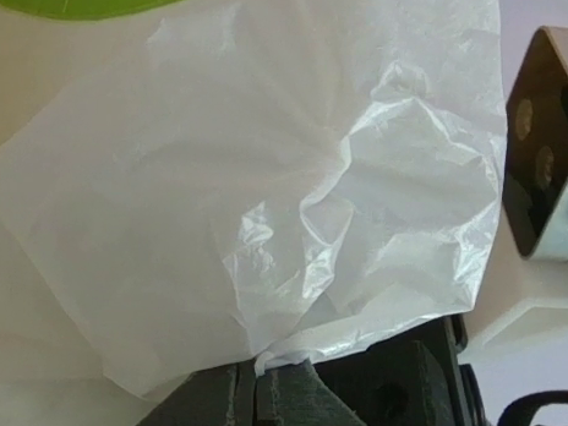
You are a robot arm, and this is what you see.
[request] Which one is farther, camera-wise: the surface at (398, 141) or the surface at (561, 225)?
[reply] The surface at (561, 225) is more distant.
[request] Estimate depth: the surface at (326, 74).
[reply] 5 inches.
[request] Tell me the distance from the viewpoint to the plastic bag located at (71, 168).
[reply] About 5 inches from the camera.
